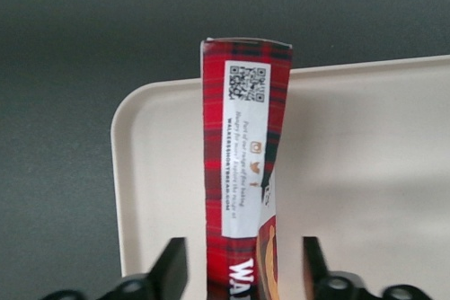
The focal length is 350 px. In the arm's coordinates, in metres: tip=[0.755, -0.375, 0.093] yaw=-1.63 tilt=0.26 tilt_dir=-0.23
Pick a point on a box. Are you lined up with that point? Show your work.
Box: pixel (247, 187)
Going straight down, the gripper lands at: (240, 249)
Error right in the picture: about 0.003 m
Error up in the picture: about 0.029 m
Picture right, in the arm's axes = (cos(yaw), sin(yaw)) = (cos(-1.63), sin(-1.63)) = (-0.059, -0.998)
Picture up, in the arm's axes = (-sin(yaw), cos(yaw)) = (0.998, -0.059)
Move = error right * picture right + error up * picture up = 0.003 * (-0.059, -0.998) + 0.029 * (0.998, -0.059) = (0.029, -0.005) m
Goal = tip + move = (0.755, -0.375) + (0.029, -0.005) = (0.784, -0.380) m
Length of the move = sqrt(0.029^2 + (-0.005)^2) = 0.029 m
Lined up (within 0.02 m)? 0.029 >= 0.02, so no
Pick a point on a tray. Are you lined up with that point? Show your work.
Tray: pixel (427, 187)
Going straight down, the gripper lands at: (240, 249)
Error right in the picture: about 0.134 m
Error up in the picture: about 0.022 m
Picture right, in the arm's axes = (cos(yaw), sin(yaw)) = (cos(-1.63), sin(-1.63)) = (-0.059, -0.998)
Picture up, in the arm's axes = (-sin(yaw), cos(yaw)) = (0.998, -0.059)
Move = error right * picture right + error up * picture up = 0.134 * (-0.059, -0.998) + 0.022 * (0.998, -0.059) = (0.014, -0.135) m
Goal = tip + move = (0.755, -0.375) + (0.014, -0.135) = (0.769, -0.510) m
Length of the move = sqrt(0.014^2 + (-0.135)^2) = 0.136 m
Lined up (within 0.02 m)? 0.136 >= 0.02, so no
